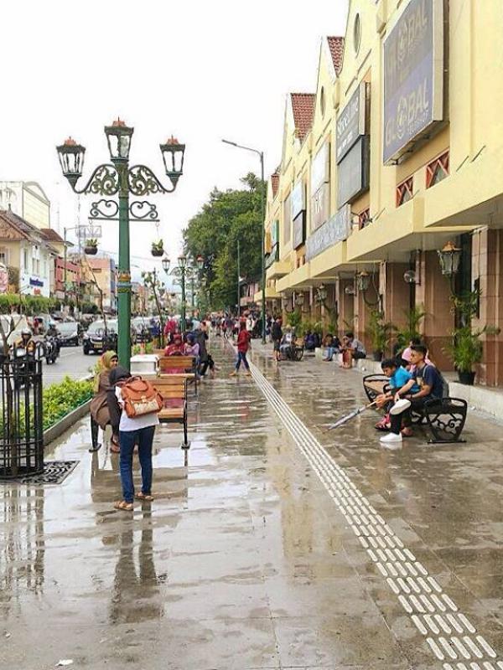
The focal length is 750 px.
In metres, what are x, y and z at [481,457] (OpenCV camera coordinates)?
(2.77, 1.48, 9.07)

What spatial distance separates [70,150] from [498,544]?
27.7ft

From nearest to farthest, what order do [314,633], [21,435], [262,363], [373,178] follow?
[314,633] → [21,435] → [373,178] → [262,363]

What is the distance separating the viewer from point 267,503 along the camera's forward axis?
717 cm

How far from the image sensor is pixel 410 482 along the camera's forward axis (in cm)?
789

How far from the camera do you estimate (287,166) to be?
46.9 metres

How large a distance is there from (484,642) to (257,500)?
3.39 m

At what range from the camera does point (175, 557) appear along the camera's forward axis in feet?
18.5

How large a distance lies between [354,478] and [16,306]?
40.9 m

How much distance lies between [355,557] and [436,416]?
199 inches

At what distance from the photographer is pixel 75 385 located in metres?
14.8

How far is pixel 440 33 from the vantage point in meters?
15.3

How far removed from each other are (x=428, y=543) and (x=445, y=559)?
1.30 ft

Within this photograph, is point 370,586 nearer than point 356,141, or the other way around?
point 370,586

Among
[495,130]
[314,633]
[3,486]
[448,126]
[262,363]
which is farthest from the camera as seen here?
[262,363]

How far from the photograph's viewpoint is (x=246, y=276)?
6675 centimetres

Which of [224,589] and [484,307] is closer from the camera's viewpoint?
[224,589]

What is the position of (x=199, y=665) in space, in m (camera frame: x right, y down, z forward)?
(-0.27, 1.74, 3.95)

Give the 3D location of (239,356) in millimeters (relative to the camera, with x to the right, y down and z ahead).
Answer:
(-353, 621, 21844)

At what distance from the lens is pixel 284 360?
91.7ft

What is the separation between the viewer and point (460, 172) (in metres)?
11.5

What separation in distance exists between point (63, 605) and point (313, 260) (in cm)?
2326

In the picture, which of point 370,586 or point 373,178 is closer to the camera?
point 370,586
